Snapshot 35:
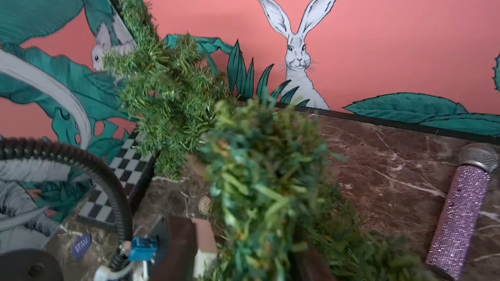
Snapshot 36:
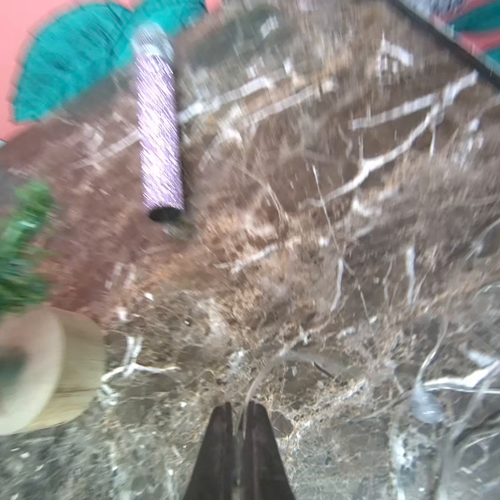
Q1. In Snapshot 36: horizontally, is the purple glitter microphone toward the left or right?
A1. left

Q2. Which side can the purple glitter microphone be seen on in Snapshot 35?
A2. right

